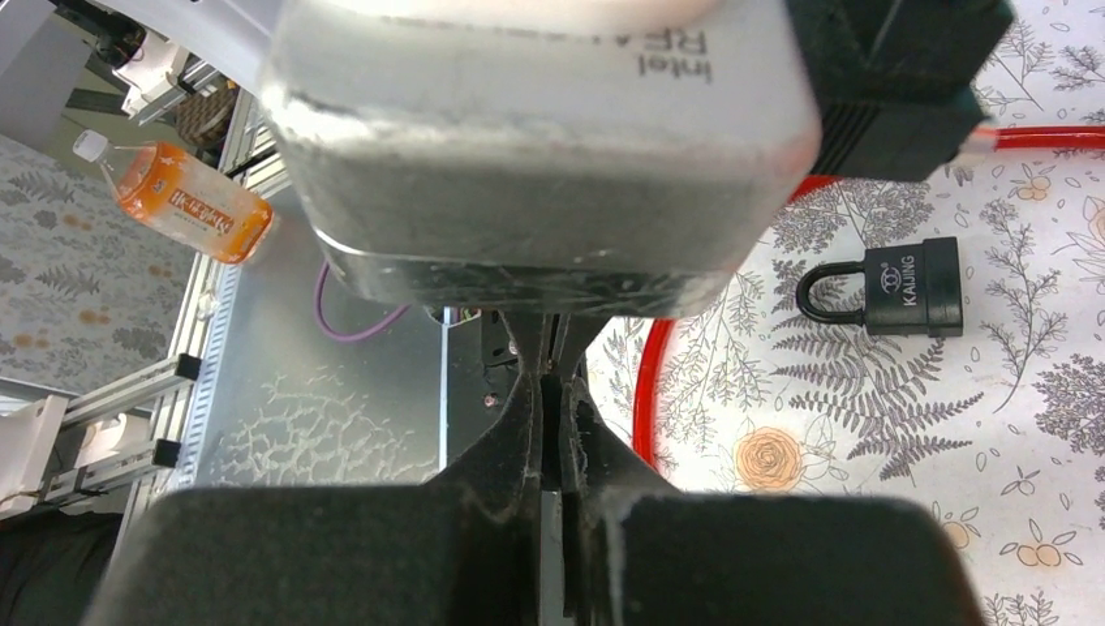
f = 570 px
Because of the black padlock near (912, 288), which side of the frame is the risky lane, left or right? Right
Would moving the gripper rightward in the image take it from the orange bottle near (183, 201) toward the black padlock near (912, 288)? Yes
